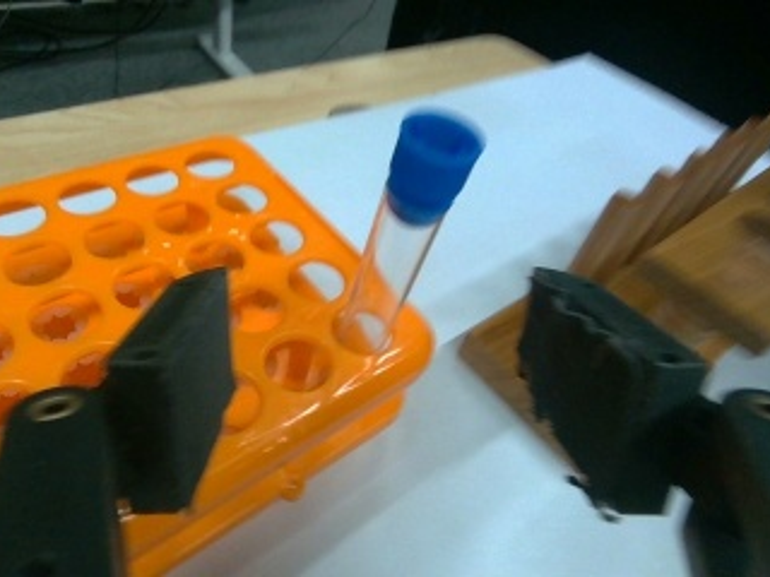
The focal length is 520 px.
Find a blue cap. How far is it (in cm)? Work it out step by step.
Position in the image: (434, 164)
Endpoints: (402, 216), (451, 117)
Apparent size = sqrt((451 - 402)^2 + (216 - 117)^2) = 110 px
Real size ≈ 2.1 cm
Depth = focal length * real size / apparent size = 520 * 2.1 / 110 = 9.9 cm
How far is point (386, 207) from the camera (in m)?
0.113
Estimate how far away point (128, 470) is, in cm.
7.3
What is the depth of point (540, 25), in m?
1.088
